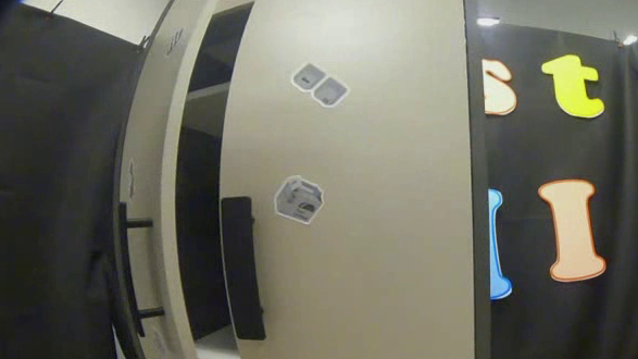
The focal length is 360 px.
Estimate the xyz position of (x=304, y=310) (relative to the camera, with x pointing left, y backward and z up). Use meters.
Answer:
(0.021, -0.324, -0.142)

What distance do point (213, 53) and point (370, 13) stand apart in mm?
404

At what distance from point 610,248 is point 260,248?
0.925 meters

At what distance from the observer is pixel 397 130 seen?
0.329 metres

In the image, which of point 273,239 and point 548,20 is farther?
point 548,20

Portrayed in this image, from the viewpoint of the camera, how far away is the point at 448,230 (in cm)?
30.7

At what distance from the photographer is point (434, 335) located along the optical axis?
0.968ft

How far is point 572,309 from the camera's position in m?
0.681

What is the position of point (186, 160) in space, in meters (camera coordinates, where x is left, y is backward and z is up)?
(0.264, -0.650, 0.050)

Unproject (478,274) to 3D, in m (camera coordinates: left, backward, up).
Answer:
(-0.150, -0.294, -0.103)

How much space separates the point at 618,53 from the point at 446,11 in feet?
3.477

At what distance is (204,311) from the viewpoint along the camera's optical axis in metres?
0.649

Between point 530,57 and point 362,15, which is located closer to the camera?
point 362,15

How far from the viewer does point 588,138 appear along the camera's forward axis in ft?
2.605

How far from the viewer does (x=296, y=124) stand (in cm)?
34.9

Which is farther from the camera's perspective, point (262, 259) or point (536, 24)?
point (536, 24)

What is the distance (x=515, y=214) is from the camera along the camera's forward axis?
0.785m

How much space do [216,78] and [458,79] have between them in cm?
51.7

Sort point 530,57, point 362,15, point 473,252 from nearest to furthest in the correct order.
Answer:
point 473,252, point 362,15, point 530,57

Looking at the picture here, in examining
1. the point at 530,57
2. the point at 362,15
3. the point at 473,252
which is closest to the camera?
the point at 473,252

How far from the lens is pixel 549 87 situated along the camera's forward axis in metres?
0.870

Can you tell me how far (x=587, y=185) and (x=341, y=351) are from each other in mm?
865

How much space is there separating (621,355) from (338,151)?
3.399ft
